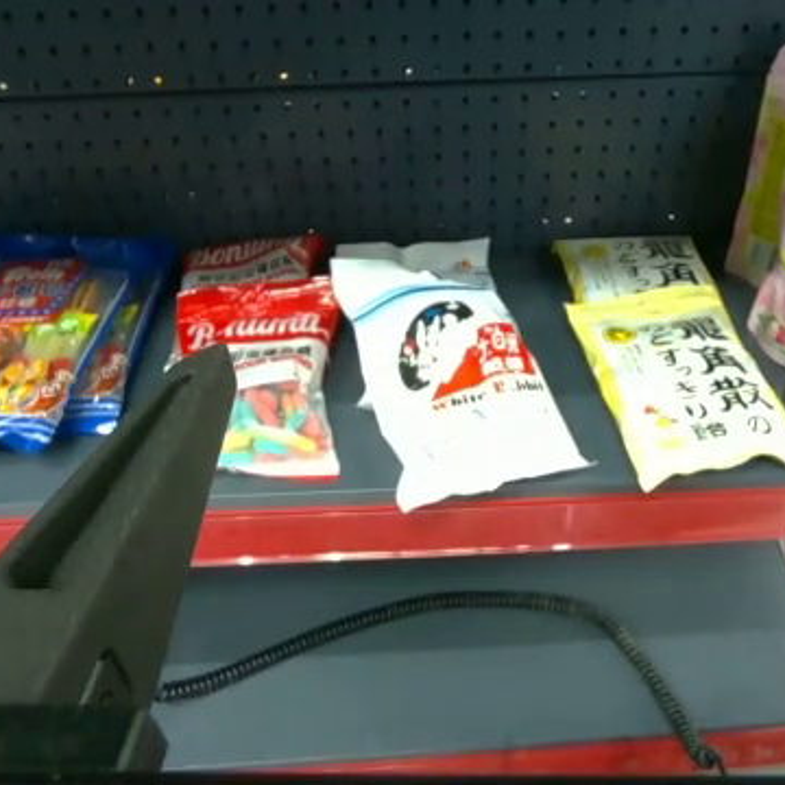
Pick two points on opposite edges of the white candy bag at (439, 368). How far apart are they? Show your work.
True size ≈ 11.0 cm
Edge pixels: (369, 389), (523, 343)
Apparent size = sqrt((523 - 369)^2 + (389 - 343)^2) = 161 px
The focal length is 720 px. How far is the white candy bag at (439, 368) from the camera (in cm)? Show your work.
Depth = focal length * true size / apparent size = 720 * 11.0 / 161 = 49.2 cm
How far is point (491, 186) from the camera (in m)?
0.605
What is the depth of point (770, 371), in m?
0.550
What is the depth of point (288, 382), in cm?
49.6
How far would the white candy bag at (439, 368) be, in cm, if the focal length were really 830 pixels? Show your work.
Depth = focal length * true size / apparent size = 830 * 11.0 / 161 = 56.7 cm
